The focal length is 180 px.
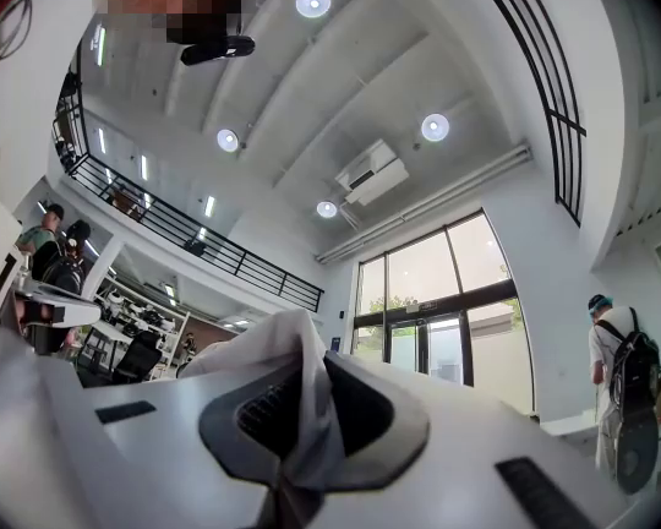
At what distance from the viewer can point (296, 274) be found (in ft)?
18.487

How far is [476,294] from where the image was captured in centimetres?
284.1

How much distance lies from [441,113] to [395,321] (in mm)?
4863

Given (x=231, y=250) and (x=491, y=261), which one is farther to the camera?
(x=231, y=250)

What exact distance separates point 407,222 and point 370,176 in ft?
5.127

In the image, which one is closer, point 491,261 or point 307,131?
point 491,261

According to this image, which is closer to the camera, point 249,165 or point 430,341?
point 430,341

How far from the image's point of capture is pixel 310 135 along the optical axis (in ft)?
14.142

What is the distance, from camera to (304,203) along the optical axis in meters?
6.045

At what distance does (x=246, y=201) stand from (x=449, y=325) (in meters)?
6.182

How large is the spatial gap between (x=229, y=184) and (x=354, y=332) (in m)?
5.703

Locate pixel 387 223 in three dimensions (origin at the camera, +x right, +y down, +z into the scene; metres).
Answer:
(1.454, -1.043, 4.529)

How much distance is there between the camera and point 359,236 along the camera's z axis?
507.1cm

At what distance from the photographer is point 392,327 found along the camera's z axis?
3903mm

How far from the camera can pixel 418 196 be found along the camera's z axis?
446.5 centimetres

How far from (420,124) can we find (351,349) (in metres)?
5.717

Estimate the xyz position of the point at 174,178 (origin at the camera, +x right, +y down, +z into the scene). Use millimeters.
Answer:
(-5619, -3127, 5006)

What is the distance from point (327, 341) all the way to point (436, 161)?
18.155 ft

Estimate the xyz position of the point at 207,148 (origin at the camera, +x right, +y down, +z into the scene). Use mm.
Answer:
(-3902, -3707, 4582)

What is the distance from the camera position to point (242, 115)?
3.956 meters

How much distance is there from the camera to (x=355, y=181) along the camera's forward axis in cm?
366.8
